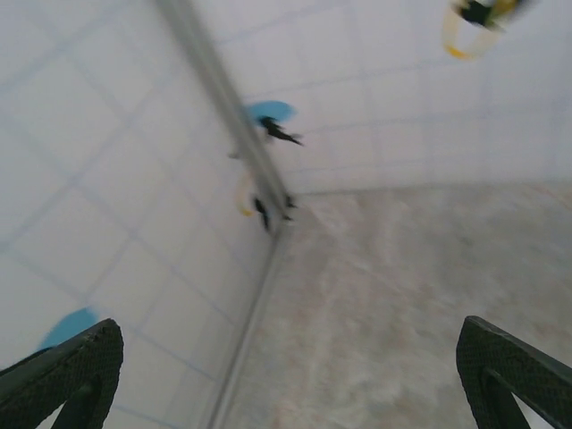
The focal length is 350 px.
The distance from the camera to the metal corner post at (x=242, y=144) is 55.5 centimeters.
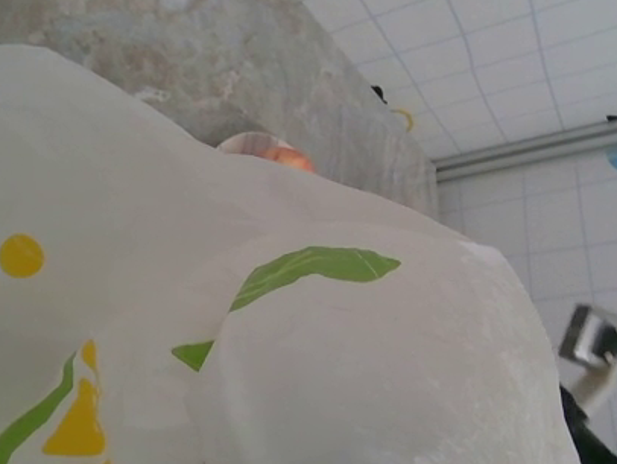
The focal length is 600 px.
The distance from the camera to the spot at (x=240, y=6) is 47.9 centimeters.
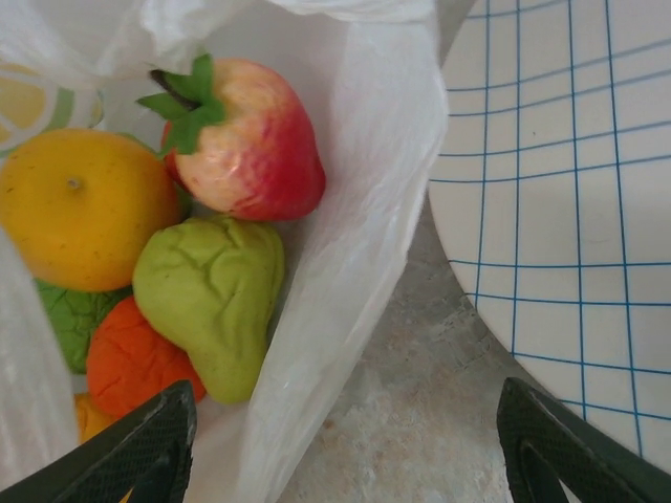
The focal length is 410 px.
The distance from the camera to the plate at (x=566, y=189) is 14.4 centimeters.
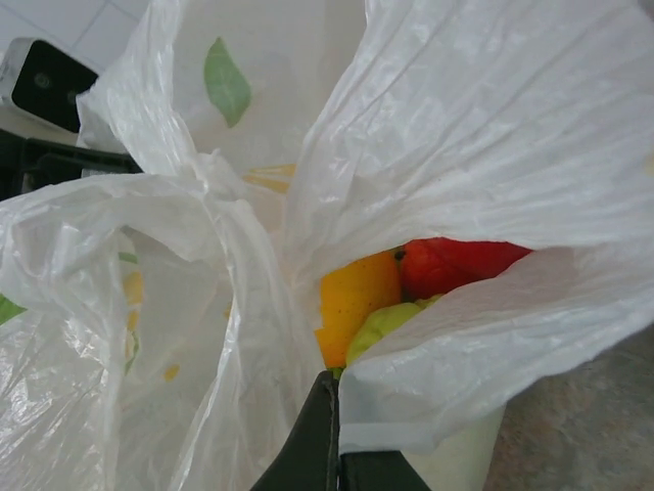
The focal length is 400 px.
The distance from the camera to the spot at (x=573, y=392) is 19.1 centimeters.
